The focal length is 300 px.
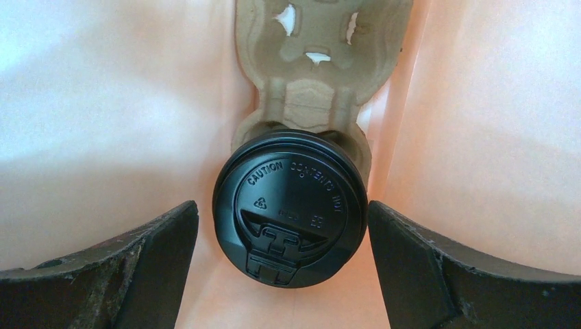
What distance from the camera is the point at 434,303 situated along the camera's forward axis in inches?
3.25

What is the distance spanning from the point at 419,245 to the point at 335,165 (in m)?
0.059

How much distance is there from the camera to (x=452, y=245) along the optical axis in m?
0.092

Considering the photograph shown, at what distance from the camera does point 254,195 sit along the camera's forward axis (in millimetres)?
151

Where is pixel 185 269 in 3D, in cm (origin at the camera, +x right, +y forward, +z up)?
(-4.6, 12.9, -4.5)

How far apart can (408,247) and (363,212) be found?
50mm

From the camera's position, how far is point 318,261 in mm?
157

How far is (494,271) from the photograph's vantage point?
0.216 ft

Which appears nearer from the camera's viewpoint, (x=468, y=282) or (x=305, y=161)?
(x=468, y=282)

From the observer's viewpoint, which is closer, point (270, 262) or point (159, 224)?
point (159, 224)

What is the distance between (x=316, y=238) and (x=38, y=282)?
0.389 feet

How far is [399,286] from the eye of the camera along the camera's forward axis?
10.8cm

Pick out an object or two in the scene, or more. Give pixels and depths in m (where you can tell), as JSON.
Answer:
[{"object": "tan pulp carrier", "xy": [315, 62]}, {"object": "black-lidded takeout coffee", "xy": [291, 205], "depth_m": 0.151}]

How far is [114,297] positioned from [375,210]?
4.15 inches

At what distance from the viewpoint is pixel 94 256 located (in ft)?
0.261

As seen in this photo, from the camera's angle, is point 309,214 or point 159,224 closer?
point 159,224

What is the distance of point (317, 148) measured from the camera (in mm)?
143

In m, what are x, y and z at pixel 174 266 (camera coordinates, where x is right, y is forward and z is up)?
(-0.046, 0.116, -0.039)
